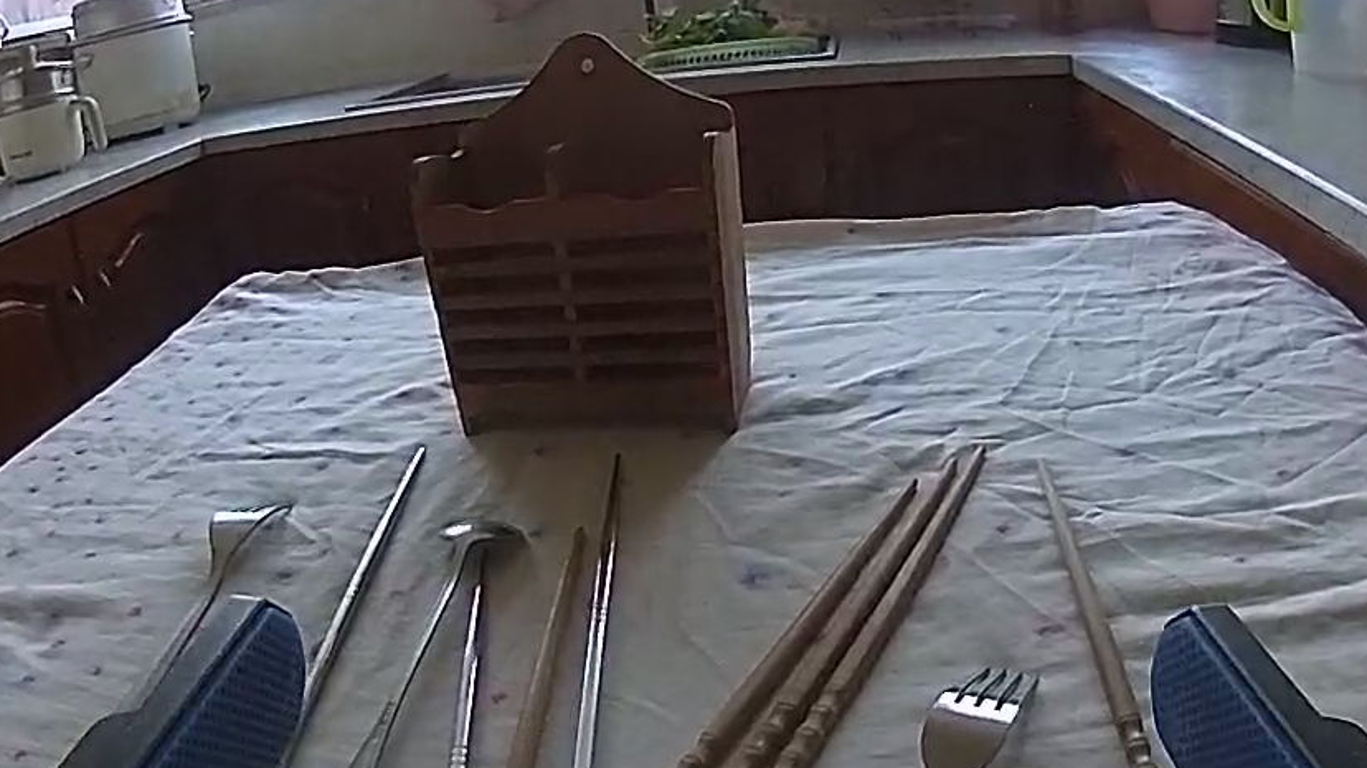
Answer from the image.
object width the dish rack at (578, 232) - 151mm.
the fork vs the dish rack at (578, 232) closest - The fork.
